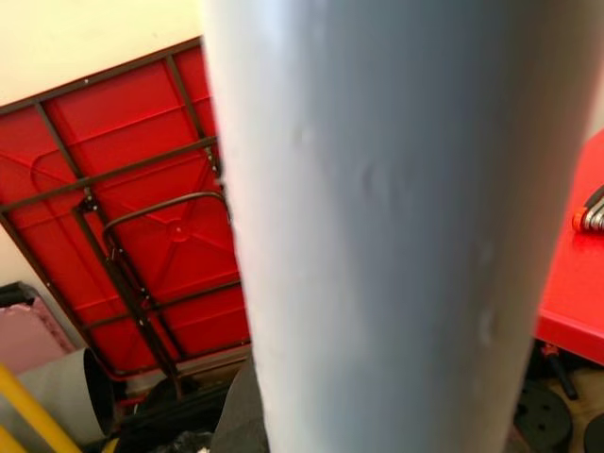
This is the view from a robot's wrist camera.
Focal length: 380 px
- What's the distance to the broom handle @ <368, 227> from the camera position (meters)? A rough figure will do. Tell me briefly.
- The depth of the broom handle @ <368, 227> is 0.05 m.
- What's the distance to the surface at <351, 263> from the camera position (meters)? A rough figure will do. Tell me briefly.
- The depth of the surface at <351, 263> is 0.05 m.
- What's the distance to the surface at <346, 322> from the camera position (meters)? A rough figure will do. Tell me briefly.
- The depth of the surface at <346, 322> is 0.05 m.
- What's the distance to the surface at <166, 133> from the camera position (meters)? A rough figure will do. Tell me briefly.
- The depth of the surface at <166, 133> is 0.87 m.
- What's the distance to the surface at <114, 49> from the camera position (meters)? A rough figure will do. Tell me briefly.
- The depth of the surface at <114, 49> is 0.82 m.
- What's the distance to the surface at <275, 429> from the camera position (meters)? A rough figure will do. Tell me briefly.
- The depth of the surface at <275, 429> is 0.06 m.
